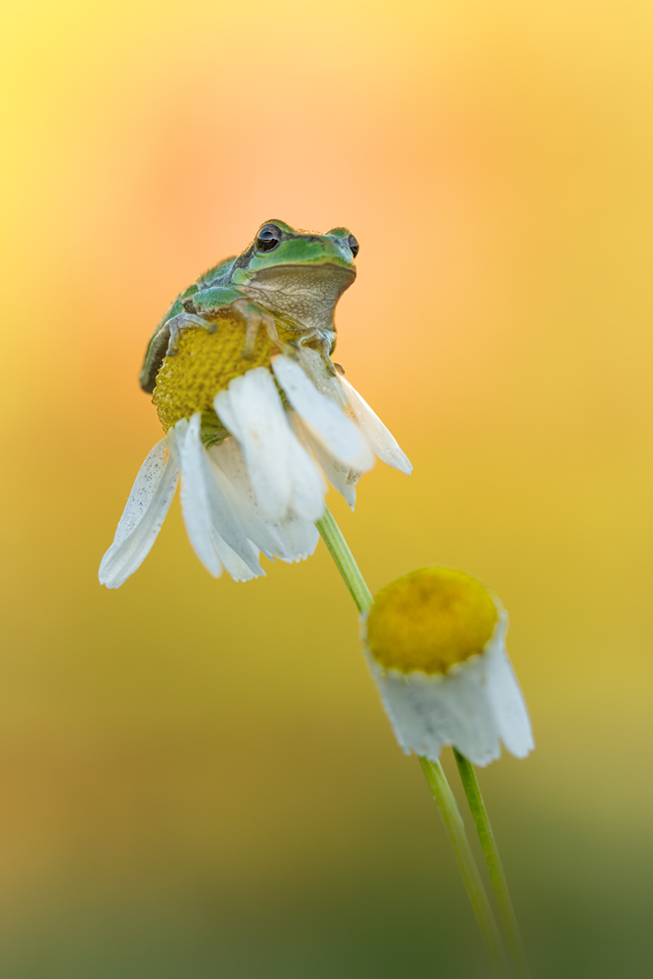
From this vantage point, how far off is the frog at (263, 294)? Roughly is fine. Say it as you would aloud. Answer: Eight centimetres.
